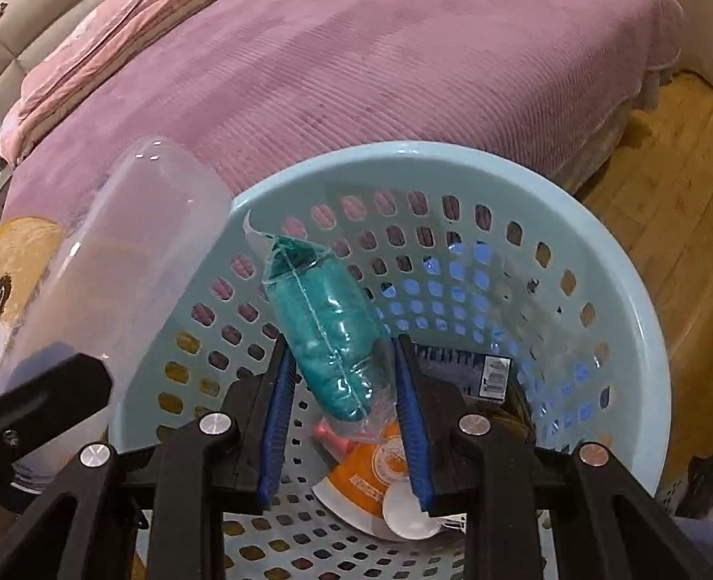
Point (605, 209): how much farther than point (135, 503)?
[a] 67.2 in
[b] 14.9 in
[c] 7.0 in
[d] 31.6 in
d
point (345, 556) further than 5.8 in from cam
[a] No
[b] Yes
b
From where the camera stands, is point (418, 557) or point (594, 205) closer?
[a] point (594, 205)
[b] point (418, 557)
b
